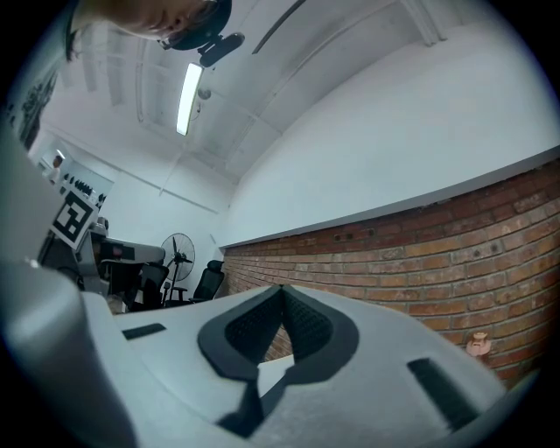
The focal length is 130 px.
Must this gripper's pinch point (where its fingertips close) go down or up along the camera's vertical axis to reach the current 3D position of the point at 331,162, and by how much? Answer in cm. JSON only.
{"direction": "up", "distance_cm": 43.7}

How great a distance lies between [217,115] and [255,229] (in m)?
1.978

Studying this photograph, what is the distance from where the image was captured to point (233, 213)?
233.4cm

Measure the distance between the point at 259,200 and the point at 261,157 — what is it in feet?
3.961

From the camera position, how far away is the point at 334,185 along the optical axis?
2.300 ft

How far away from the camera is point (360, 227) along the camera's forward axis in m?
0.635

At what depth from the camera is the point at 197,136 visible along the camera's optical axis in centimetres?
207.2

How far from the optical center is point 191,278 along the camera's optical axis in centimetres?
198.9

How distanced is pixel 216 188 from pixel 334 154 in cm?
272.6

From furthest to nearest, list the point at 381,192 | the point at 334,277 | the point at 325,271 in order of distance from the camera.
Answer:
the point at 325,271 > the point at 334,277 > the point at 381,192

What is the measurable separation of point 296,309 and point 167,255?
2.516 meters

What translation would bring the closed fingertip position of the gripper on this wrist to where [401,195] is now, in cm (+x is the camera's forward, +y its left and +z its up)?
(29.4, -46.8, 15.2)

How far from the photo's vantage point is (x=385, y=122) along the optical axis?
1.723 ft

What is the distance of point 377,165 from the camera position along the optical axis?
520 mm

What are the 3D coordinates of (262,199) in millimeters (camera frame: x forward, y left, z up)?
(1468, 218, 250)

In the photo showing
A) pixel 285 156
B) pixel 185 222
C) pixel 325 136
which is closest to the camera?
pixel 325 136

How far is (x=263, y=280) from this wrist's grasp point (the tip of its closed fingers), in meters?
1.147

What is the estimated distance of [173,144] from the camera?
2.291 metres

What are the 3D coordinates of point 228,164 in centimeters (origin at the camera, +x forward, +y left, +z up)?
(267.8, 116.3, 126.5)

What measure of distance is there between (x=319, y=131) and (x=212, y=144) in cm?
222.9

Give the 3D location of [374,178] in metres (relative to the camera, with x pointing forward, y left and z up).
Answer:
(0.520, -0.427, 0.199)

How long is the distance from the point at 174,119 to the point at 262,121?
1.826 meters

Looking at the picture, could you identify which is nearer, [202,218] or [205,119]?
[205,119]

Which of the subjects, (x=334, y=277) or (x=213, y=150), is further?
(x=213, y=150)

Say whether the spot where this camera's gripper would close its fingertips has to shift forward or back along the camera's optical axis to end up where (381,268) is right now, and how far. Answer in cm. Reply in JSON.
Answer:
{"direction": "forward", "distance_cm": 37.7}

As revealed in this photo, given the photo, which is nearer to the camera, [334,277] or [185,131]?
[334,277]

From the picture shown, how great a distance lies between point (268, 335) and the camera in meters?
0.084
